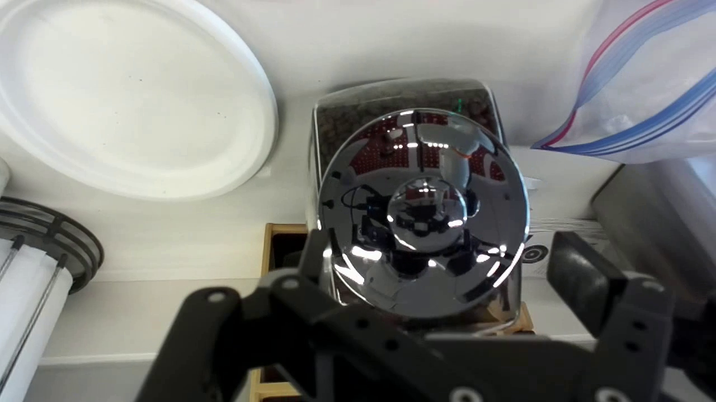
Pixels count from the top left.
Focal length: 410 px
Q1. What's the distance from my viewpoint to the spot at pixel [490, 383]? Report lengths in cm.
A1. About 8.2 cm

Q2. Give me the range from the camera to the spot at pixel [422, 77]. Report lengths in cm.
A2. About 35.2 cm

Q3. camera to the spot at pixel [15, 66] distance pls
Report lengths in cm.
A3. About 31.3 cm

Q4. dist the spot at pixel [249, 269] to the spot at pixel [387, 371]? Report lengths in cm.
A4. About 51.4 cm

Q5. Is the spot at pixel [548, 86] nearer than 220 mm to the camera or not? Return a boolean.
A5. False

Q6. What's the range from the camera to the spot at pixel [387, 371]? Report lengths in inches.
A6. About 3.0 in

